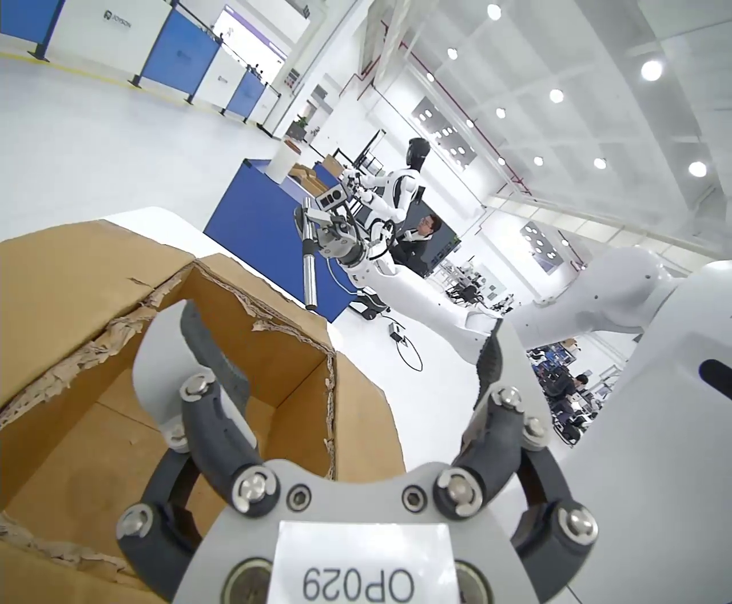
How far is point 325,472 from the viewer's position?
0.264m

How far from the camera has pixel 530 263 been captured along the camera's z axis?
681.0 cm

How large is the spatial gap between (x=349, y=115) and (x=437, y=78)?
2.387m

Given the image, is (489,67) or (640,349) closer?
(640,349)

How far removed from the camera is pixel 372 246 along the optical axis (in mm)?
569

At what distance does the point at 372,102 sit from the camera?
669.1 centimetres

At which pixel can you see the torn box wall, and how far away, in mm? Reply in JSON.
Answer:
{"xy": [86, 285], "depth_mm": 219}

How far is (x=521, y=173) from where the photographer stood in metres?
7.248

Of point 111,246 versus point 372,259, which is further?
point 372,259

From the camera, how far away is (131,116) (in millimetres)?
2466

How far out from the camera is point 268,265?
1078 millimetres

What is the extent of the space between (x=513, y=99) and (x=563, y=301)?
7.719 m

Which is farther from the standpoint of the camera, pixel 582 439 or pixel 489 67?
pixel 489 67

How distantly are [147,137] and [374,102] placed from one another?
19.932 ft

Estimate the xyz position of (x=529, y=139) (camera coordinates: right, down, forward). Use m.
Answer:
(4.413, -4.287, 6.674)

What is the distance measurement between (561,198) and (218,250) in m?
8.875

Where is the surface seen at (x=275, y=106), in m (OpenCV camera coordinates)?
(-1.906, -4.789, 6.281)

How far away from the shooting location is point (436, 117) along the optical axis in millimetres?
6904
